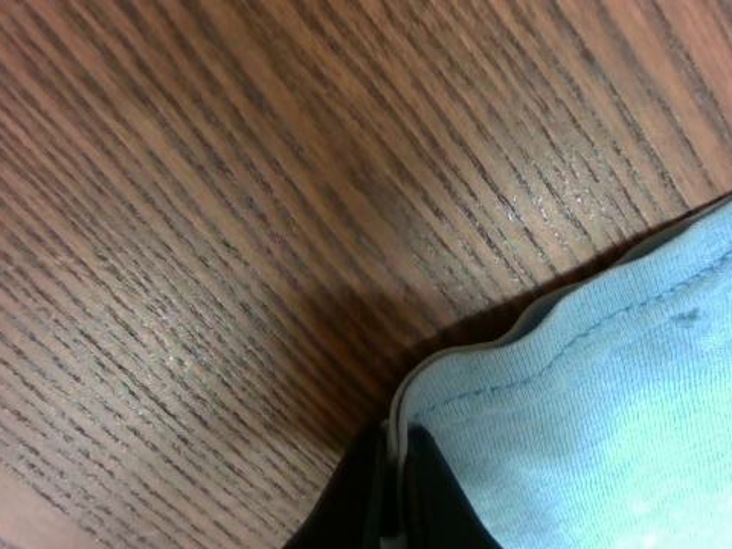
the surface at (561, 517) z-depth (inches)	3.9
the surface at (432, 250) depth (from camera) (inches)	3.4
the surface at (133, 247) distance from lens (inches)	3.4
